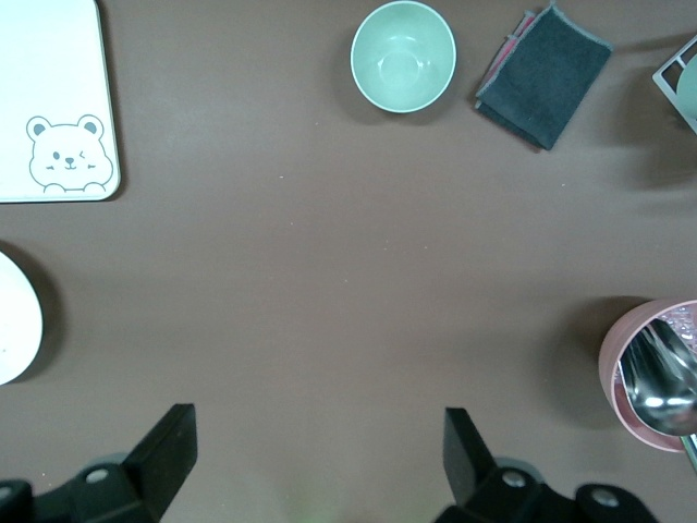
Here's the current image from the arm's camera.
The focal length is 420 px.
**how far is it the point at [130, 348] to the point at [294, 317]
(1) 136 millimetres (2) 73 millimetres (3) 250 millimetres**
3

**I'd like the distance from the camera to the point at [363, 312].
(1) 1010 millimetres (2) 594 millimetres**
2

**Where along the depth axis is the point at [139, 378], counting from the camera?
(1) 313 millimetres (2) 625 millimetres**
2

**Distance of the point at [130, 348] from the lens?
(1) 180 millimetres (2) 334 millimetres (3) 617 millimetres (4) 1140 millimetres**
3

